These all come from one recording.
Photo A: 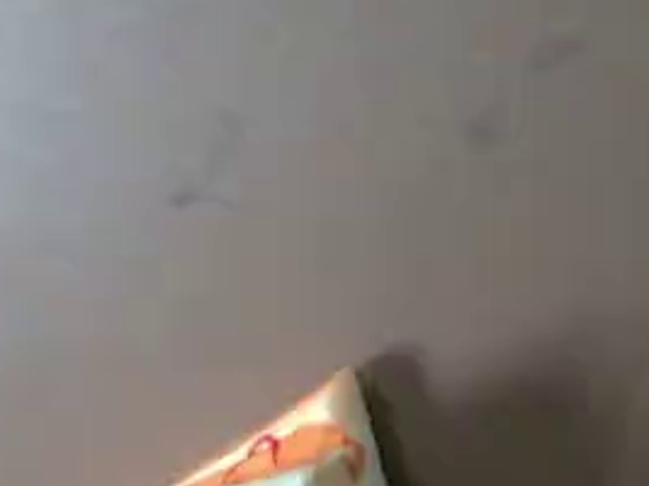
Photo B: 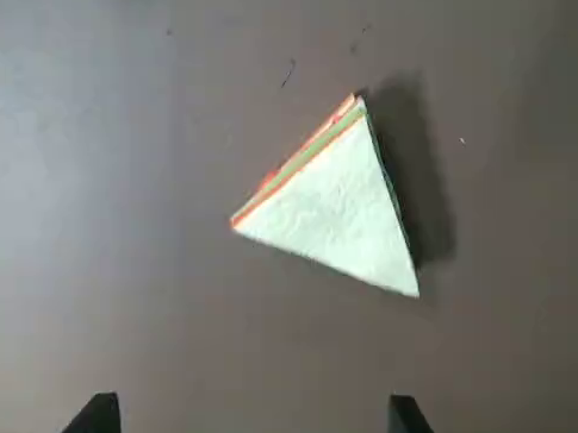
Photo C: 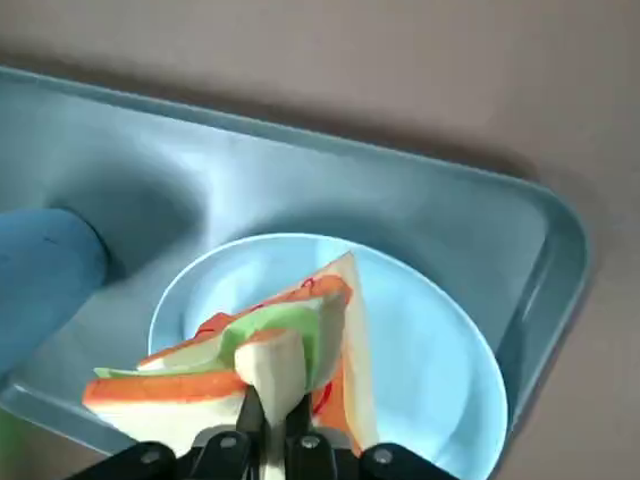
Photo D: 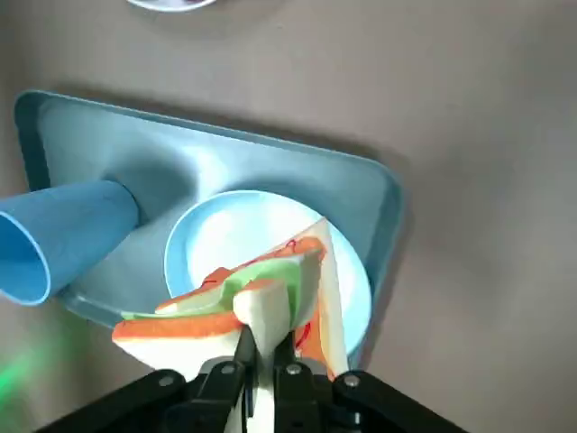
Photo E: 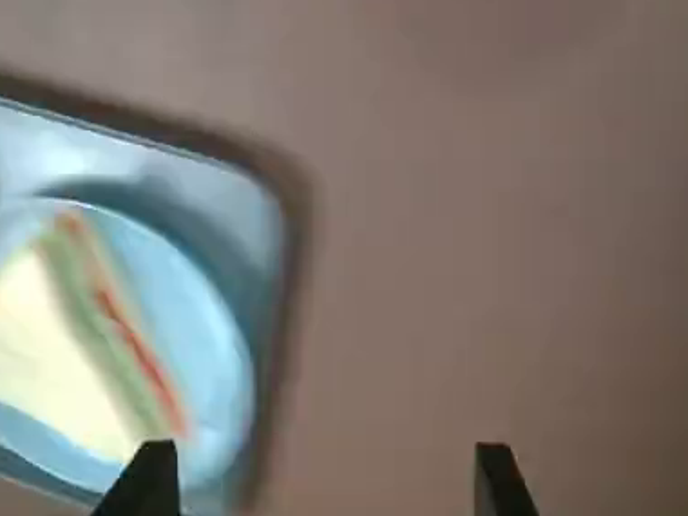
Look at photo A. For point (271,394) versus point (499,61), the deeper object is point (271,394).
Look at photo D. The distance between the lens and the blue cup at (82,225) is 0.260 metres.
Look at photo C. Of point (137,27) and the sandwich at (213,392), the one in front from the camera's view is the sandwich at (213,392).
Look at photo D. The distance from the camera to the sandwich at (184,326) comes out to 0.151 metres.
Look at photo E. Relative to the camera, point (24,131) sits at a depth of 0.369 metres.
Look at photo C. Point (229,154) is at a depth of 0.208 metres.
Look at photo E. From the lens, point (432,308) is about 0.356 metres away.
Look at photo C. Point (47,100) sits 0.223 metres from the camera.
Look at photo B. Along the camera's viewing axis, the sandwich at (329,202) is 0.310 metres out.
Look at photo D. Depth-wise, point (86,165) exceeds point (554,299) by 0.070 metres.
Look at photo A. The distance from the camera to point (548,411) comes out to 0.153 metres.
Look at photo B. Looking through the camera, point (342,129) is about 0.295 metres away.
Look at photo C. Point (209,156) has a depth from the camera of 0.211 metres.
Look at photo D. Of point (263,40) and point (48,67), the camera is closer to point (263,40).
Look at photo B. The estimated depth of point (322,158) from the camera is 0.297 metres.
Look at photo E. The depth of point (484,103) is 0.308 metres.
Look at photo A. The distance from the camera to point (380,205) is 0.152 metres.
